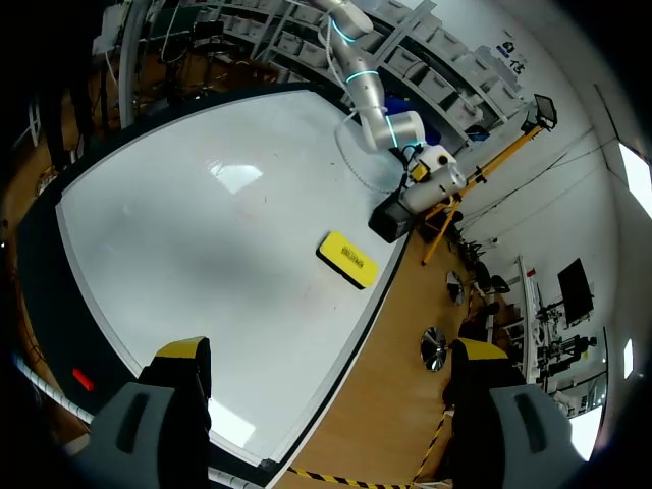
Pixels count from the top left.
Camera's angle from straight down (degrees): 39
